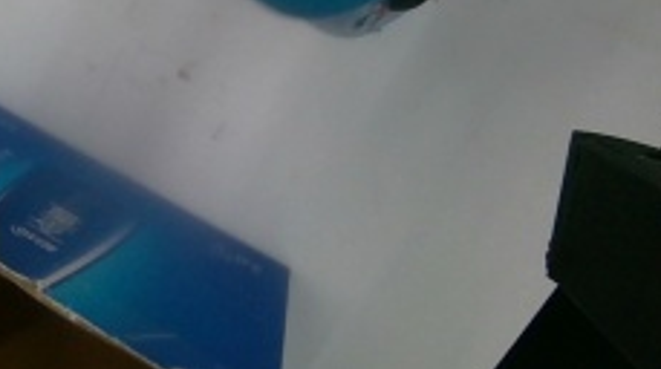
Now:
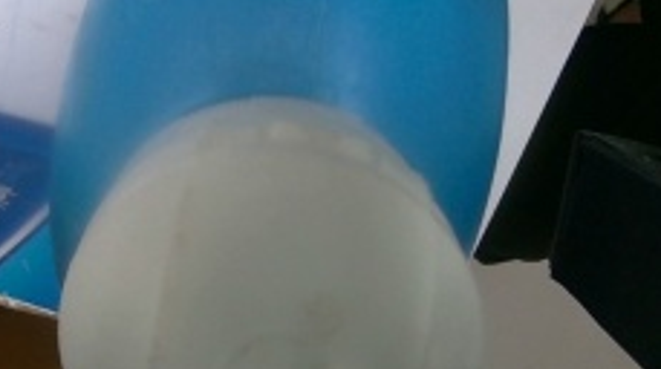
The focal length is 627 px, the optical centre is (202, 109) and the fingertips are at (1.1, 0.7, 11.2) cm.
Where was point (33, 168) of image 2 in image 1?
[100, 203]
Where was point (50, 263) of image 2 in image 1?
[112, 292]
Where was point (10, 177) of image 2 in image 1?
[79, 206]
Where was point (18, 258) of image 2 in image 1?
[80, 280]
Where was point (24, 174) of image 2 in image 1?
[92, 206]
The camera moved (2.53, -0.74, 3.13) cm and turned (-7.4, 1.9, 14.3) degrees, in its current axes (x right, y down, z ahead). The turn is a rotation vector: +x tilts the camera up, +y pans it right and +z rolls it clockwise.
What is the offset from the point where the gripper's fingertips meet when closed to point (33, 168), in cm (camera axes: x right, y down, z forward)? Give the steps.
Same point in image 1: (100, 203)
Lens distortion: small
Corrected for the turn = (100, 203) rotated by (7.4, -1.9, -14.3) degrees = (96, 147)
Disparity in x = 96 - 33 = 63 px
Pixels from centre = 96 - 202 = -106 px
Depth = (focal length · move right - pixels from centre · move ahead) / disparity = (627 · 2.53 - (-106) · 3.13) / 63 = (1586.31 - (-331.78)) / 63 = 1918.09 / 63 = 30.4 cm
Right of the camera = (x - centre x) · depth / focal length = (33 - 202) · 30.4 / 627 = -8.2 cm
Down from the camera = (y - centre y) · depth / focal length = (168 - 109) · 30.4 / 627 = 2.9 cm
From the fingertips = (right, down, depth) - fingertips = (-8.2, 2.9, 30.4) - (1.1, 0.7, 11.2) = (-9.3, 2.2, 19.2) cm
Is that point where the fingertips would close? no
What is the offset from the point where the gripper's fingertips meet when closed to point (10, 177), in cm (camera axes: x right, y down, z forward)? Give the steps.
Same point in image 1: (79, 206)
Lens distortion: small
Corrected for the turn = (79, 206) rotated by (7.4, -1.9, -14.3) degrees = (77, 155)
Disparity in x = 77 - 10 = 67 px
Pixels from centre = 77 - 202 = -125 px
Depth = (focal length · move right - pixels from centre · move ahead) / disparity = (627 · 2.53 - (-125) · 3.13) / 67 = (1586.31 - (-391.25)) / 67 = 1977.56 / 67 = 29.5 cm
Right of the camera = (x - centre x) · depth / focal length = (10 - 202) · 29.5 / 627 = -9.0 cm
Down from the camera = (y - centre y) · depth / focal length = (177 - 109) · 29.5 / 627 = 3.2 cm
From the fingertips = (right, down, depth) - fingertips = (-9.0, 3.2, 29.5) - (1.1, 0.7, 11.2) = (-10.1, 2.5, 18.3) cm
Is that point where the fingertips would close? no
